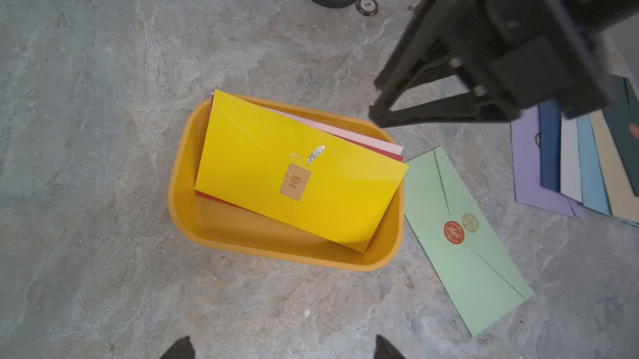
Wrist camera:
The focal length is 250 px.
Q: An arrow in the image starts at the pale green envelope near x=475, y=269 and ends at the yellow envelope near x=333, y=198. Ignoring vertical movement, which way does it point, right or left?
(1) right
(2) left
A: (2) left
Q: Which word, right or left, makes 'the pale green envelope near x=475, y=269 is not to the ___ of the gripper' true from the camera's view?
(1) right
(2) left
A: (2) left
